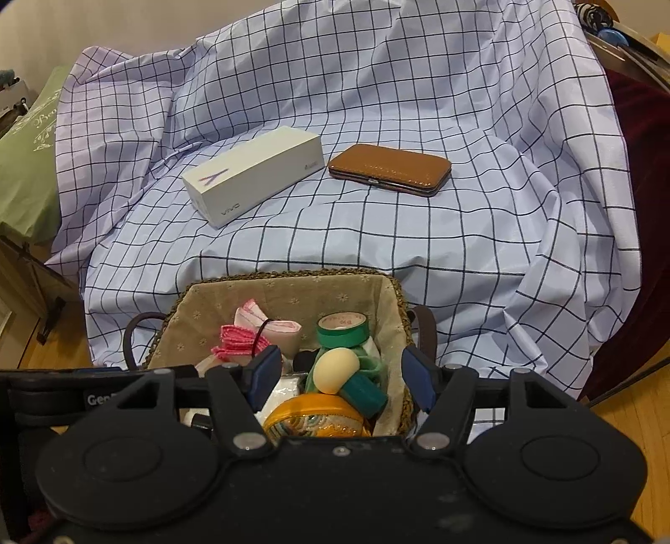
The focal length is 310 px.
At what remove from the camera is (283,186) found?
0.413m

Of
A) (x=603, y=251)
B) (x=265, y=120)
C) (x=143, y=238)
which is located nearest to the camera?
(x=603, y=251)

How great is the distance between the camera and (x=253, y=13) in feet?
1.561

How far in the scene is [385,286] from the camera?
287 mm

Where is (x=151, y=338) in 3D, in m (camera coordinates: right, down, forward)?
(-0.253, 0.091, 0.371)

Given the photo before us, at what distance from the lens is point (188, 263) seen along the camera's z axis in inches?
13.14

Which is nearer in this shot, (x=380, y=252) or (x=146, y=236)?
(x=380, y=252)

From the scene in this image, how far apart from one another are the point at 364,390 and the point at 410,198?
0.733 ft

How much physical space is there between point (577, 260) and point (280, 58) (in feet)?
1.988

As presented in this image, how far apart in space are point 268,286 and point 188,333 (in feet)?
0.349

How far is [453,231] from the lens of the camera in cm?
30.7

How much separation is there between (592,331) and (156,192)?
67.0 centimetres

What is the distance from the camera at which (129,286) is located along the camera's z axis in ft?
1.143

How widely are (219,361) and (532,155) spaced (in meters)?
0.464

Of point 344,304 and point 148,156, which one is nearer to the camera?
point 344,304

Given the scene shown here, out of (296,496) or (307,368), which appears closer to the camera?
(296,496)

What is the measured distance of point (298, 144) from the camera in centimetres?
39.5

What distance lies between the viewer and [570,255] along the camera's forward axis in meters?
0.236

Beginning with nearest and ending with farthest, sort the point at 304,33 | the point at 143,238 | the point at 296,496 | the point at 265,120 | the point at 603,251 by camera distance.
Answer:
1. the point at 296,496
2. the point at 603,251
3. the point at 143,238
4. the point at 304,33
5. the point at 265,120

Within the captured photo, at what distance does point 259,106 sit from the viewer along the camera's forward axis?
1.886ft

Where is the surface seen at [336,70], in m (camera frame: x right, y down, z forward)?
(0.000, -0.392, 0.519)

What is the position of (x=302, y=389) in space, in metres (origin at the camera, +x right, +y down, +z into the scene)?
(-0.030, 0.109, 0.277)

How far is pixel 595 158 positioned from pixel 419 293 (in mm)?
241
